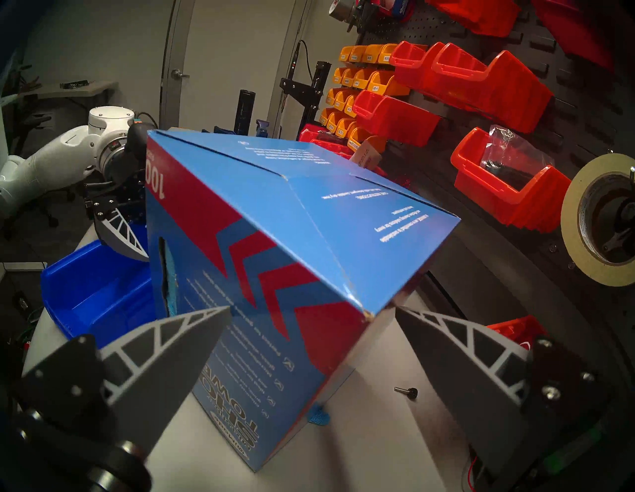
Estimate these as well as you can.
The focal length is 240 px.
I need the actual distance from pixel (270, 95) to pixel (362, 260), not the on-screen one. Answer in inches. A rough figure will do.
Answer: roughly 102 in
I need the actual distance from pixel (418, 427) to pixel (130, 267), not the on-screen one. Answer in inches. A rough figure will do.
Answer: roughly 18 in
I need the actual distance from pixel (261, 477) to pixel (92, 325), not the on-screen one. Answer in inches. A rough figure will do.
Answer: roughly 9 in
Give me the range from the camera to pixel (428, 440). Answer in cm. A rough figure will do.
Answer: The camera is 26 cm from pixel (428, 440).
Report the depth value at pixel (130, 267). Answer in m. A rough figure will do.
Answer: That's 0.34 m.
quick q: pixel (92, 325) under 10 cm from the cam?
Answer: No.
